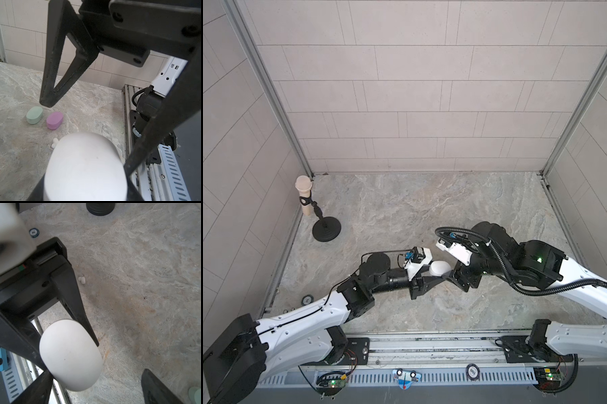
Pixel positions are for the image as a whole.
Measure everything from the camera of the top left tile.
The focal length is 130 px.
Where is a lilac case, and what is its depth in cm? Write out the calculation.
Pixel: (54, 120)
Edges: (48, 128), (60, 112)
Apparent size = sqrt((60 - 48)^2 + (128 - 112)^2) = 20 px
True size ≈ 6.0 cm
Distance = focal length * true size / apparent size = 130 * 6.0 / 20 = 39.0 cm
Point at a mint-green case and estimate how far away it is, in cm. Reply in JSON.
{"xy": [35, 115], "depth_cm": 40.8}
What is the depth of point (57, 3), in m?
0.100
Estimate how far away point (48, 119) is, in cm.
39.5
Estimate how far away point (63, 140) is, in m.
0.081
